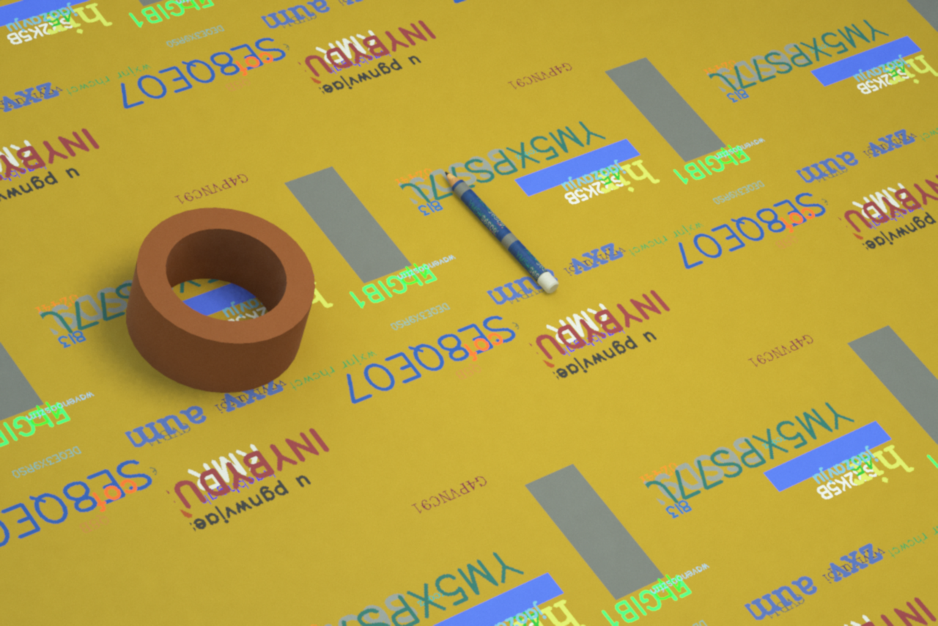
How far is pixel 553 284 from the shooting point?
6.138 feet

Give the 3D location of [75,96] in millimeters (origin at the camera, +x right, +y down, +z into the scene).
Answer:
(-263, -145, 1896)

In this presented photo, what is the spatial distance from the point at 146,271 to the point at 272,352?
9.2cm

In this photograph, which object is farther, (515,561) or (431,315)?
(431,315)

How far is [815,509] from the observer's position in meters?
1.81

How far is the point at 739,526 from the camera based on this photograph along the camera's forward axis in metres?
1.78

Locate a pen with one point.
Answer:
[503,234]

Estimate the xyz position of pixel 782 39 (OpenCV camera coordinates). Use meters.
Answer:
(0.233, -0.203, 2.103)

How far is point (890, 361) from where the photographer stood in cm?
191.0

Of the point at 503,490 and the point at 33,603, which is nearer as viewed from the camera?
the point at 33,603

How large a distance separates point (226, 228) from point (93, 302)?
9.5 centimetres

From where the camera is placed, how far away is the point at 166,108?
6.261 ft

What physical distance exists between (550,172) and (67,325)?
375 millimetres

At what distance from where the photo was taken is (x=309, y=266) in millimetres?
1778

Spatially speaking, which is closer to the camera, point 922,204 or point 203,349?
point 203,349

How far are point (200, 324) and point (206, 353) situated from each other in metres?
0.02

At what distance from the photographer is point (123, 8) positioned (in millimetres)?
1962

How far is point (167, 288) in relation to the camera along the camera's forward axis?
173.9 cm
